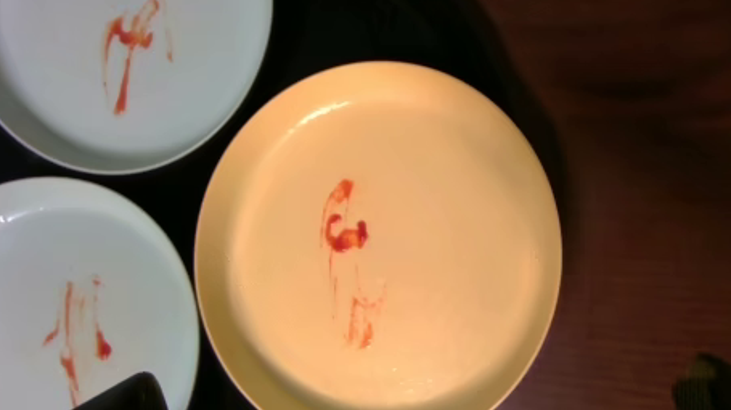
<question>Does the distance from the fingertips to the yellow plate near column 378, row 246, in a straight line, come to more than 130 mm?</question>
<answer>Yes.</answer>
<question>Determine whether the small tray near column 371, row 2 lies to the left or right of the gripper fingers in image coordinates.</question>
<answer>Left.</answer>
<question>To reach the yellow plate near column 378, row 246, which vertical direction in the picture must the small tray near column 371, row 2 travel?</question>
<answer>Down.</answer>
